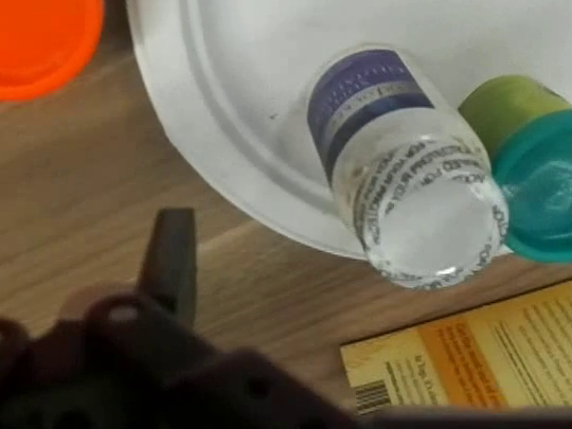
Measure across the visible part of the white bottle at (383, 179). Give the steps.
Actual span ≈ 4.3 cm
Opposite edges: (338, 209), (467, 126)
Span in pixels = √((467 - 338)² + (209 - 126)²) = 153 px
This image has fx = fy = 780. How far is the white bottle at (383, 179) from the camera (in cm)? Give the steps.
Distance = focal length · actual span / span in pixels = 780 · 4.3 / 153 = 21.9 cm
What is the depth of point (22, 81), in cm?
20.8
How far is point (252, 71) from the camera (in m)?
0.269
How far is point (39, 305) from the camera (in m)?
0.307
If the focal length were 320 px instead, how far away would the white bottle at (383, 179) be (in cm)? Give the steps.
Distance = focal length · actual span / span in pixels = 320 · 4.3 / 153 = 9.0 cm
